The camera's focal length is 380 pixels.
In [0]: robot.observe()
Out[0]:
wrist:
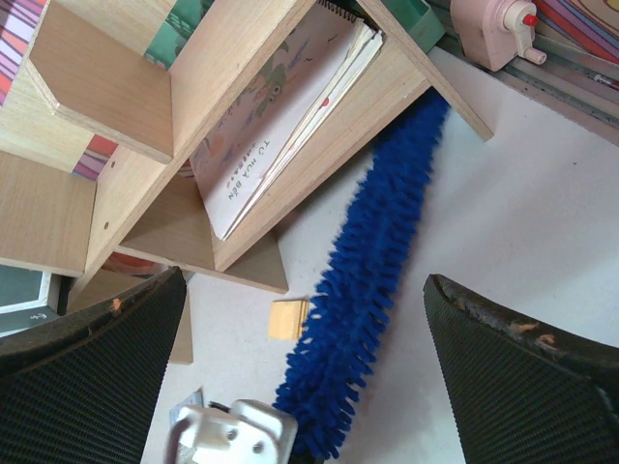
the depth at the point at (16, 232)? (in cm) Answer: Approx. 38.3 cm.
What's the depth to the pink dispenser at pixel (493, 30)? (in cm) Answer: Approx. 38.0 cm.
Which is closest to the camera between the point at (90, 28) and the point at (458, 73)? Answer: The point at (90, 28).
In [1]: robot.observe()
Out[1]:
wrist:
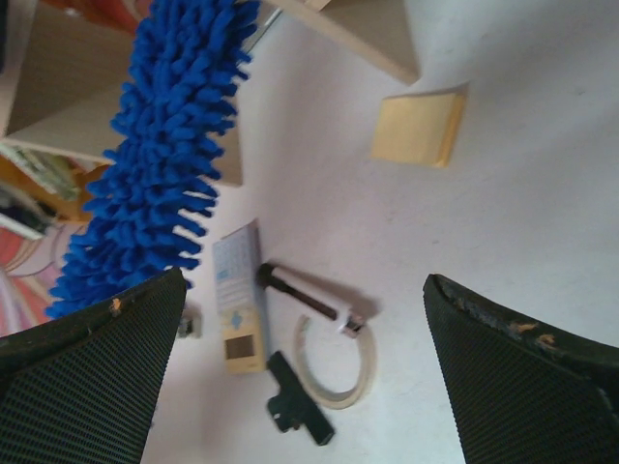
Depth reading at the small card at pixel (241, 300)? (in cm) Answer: Approx. 43.5 cm.
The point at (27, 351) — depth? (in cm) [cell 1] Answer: Approx. 6.9 cm.
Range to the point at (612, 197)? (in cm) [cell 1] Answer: Approx. 20.6 cm.
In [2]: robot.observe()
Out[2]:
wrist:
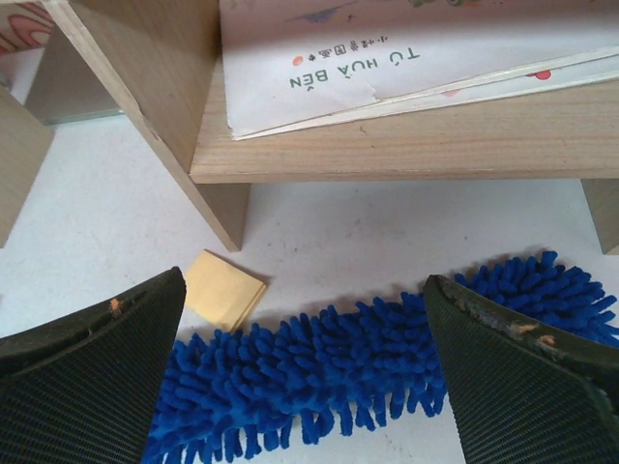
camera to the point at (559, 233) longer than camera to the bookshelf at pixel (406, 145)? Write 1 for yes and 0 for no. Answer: 1
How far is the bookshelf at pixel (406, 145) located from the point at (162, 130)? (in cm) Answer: Approx. 14.5 cm.
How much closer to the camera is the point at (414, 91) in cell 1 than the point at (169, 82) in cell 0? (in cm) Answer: 8.1 cm.
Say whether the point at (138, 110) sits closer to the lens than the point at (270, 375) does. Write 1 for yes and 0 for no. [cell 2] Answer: 1
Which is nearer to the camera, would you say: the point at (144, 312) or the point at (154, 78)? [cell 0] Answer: The point at (144, 312).
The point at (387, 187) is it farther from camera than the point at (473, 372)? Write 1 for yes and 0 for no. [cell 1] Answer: 1
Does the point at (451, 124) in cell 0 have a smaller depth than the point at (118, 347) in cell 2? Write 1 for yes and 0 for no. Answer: 0
